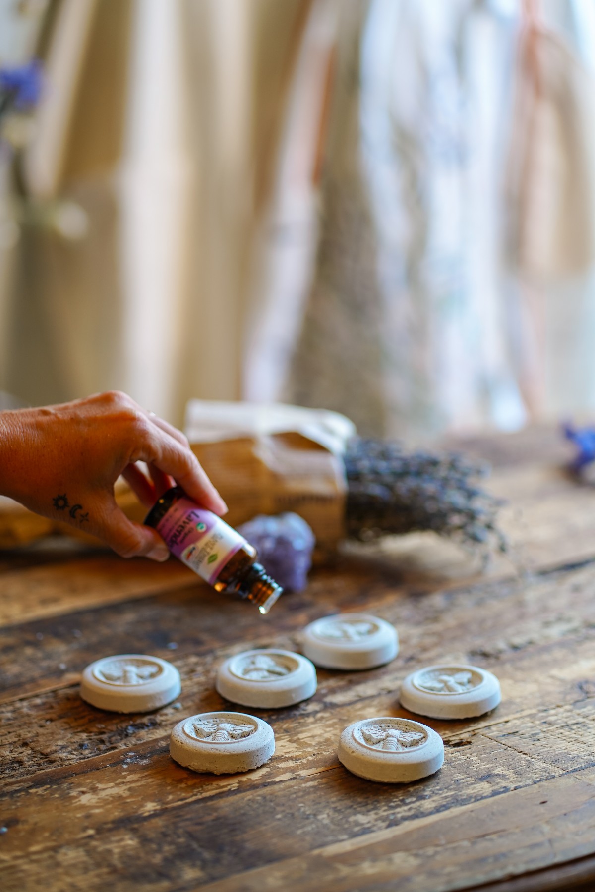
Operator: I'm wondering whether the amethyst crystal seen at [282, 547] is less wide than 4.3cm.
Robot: yes
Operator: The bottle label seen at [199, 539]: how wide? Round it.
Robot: 3cm
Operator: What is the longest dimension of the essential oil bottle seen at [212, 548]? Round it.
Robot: 6cm
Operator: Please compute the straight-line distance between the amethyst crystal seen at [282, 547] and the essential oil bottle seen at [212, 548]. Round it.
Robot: 12cm
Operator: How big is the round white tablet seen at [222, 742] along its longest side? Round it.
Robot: 4cm
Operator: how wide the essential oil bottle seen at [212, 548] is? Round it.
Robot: 2cm
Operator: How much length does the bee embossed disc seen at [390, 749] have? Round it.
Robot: 4cm
